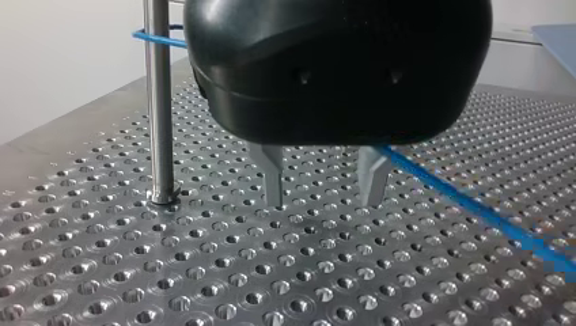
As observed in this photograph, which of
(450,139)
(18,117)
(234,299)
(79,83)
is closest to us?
(234,299)

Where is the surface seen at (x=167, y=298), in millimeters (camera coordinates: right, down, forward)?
(-53, 52, 177)

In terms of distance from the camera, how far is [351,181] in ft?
0.971

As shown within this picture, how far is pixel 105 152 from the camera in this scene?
0.296 m

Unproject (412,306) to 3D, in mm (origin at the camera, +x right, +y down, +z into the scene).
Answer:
(55, 60, 189)

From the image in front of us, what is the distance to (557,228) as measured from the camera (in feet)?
0.875

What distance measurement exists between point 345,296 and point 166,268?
8.5 centimetres

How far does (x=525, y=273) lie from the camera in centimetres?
22.0

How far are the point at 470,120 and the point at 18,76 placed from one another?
1315 millimetres

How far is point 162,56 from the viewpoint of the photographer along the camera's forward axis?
21.0cm

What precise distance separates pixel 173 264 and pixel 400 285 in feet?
0.359

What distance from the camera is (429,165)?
33.9 cm

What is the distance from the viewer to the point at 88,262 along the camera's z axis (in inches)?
7.55

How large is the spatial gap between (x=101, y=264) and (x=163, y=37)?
113mm

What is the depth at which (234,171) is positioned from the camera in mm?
295

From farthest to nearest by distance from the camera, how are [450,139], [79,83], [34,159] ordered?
[79,83] → [450,139] → [34,159]

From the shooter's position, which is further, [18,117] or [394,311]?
[18,117]

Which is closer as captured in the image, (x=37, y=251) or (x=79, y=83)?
(x=37, y=251)

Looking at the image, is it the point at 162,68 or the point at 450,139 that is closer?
the point at 162,68

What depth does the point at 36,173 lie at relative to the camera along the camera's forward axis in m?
0.260

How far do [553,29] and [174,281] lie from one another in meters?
1.150

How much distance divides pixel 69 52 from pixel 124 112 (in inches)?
39.28

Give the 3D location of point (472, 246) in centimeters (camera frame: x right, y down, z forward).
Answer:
(10.4, 4.1, 24.0)
